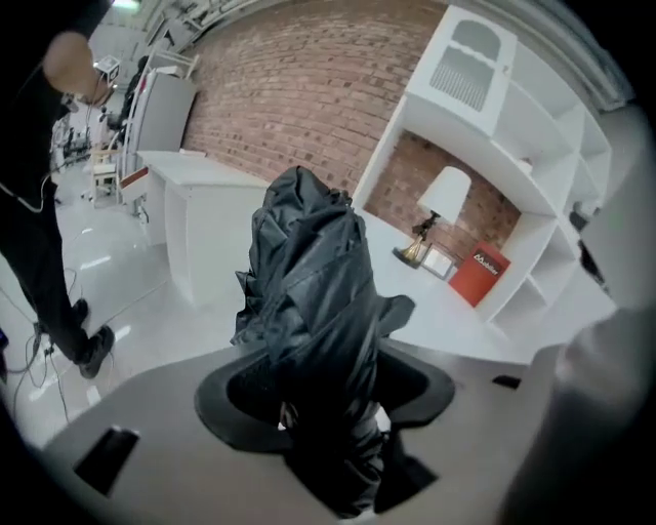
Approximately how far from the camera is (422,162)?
59.5cm

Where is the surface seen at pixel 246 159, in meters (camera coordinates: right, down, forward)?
(-0.594, -0.756, 0.944)

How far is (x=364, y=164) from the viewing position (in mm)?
706

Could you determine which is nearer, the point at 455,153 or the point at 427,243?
the point at 455,153

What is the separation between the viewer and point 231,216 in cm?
72.1

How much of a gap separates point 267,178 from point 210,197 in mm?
487

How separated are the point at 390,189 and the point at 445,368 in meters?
0.807

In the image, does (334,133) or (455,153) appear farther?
(334,133)

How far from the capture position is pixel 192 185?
1.456 ft

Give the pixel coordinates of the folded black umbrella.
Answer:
(309, 298)

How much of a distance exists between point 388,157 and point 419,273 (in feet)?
1.861

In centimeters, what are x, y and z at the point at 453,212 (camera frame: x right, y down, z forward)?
(42.8, -16.7, 42.8)

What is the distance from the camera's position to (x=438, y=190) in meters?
0.434

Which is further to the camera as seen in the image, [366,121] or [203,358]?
[366,121]

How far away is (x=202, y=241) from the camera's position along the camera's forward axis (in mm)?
626

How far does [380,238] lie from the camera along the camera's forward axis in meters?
0.706

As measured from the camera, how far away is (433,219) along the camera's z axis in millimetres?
495

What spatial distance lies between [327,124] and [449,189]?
713 millimetres
